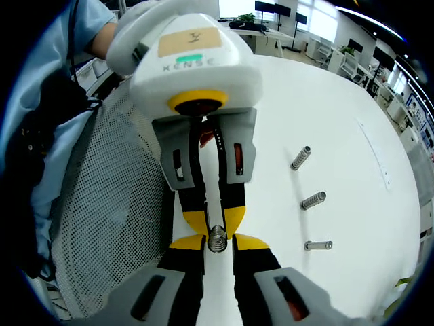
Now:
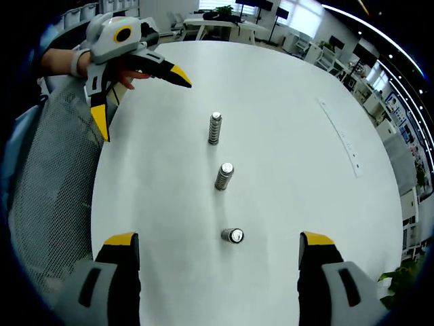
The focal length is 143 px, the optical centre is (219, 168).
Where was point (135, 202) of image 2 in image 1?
hidden
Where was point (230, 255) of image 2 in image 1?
[308, 263]
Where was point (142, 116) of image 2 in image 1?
hidden
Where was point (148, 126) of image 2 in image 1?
hidden
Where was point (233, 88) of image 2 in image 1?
[296, 112]
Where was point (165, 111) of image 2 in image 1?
hidden
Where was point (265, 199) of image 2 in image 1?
[332, 215]
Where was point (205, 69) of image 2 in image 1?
[265, 89]
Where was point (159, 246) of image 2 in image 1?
hidden
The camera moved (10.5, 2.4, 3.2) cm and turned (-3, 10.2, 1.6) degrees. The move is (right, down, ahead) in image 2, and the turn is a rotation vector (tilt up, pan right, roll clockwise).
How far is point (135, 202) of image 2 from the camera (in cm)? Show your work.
Same point in image 1: hidden, so can't triangulate
Depth by eye ≈ 17.5 cm
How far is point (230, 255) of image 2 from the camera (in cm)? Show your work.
Same point in image 1: (308, 263)
Lens distortion: too large to triangulate
Depth by eye ≈ 16.1 cm
